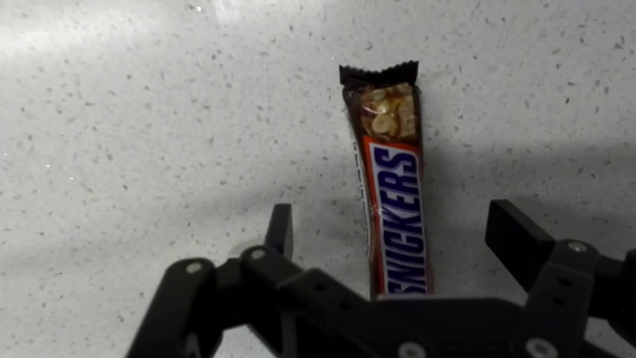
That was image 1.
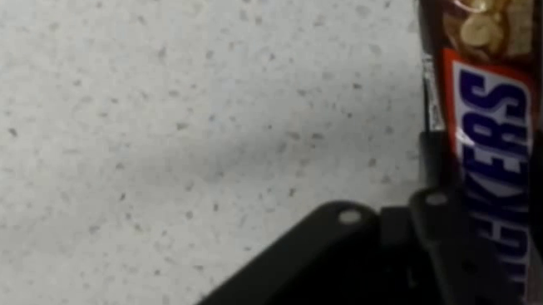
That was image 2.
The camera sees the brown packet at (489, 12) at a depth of 13.2 cm.
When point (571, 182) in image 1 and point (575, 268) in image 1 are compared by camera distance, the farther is point (571, 182) in image 1.
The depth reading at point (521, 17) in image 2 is 13.0 cm.
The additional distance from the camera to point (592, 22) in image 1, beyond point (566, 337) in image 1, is 8.6 cm.
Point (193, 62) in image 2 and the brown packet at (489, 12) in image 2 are 8.6 cm apart.
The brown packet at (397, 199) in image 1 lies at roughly 15.8 cm from the camera.
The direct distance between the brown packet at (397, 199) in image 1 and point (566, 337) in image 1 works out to 9.0 cm.
